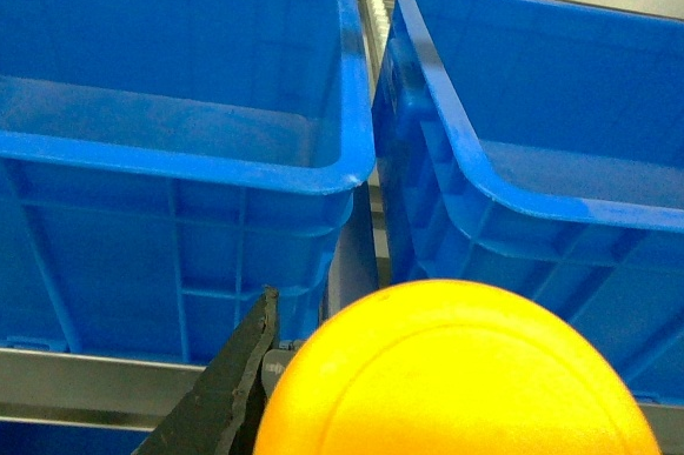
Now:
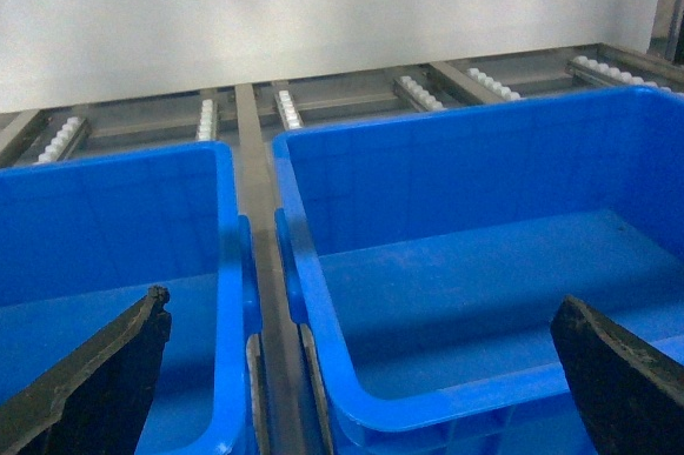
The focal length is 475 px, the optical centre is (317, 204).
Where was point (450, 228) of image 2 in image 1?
[529, 140]
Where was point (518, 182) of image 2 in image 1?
[617, 112]
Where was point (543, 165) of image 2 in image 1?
[651, 100]
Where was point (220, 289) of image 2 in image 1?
[342, 73]
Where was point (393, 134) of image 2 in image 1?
[517, 14]
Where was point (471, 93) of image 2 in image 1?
hidden
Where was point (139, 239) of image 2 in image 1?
[225, 51]
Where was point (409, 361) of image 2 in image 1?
hidden
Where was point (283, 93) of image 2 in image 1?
out of view
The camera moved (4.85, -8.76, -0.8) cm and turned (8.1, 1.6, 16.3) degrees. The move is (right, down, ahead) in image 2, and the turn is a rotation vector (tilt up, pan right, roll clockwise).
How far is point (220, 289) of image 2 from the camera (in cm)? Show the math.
In image 1: (342, 73)
Lens distortion: small
Without the rotation = (342, 73) rotated by (-8.1, -1.6, -16.3) degrees = (301, 142)
Shift in y = 142 - 289 = -147 px
Pixels from centre = 142 - 204 = -62 px
Depth = (focal length * move down - pixels from centre * move ahead) / shift = (475 * (-8.76) - (-62) * (-0.8)) / (-147) = (-4161 - 49.6) / (-147) = -4210.6 / (-147) = 28.6 cm
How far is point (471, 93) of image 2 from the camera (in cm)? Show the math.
In image 1: hidden, so can't triangulate
Depth: about 93.2 cm
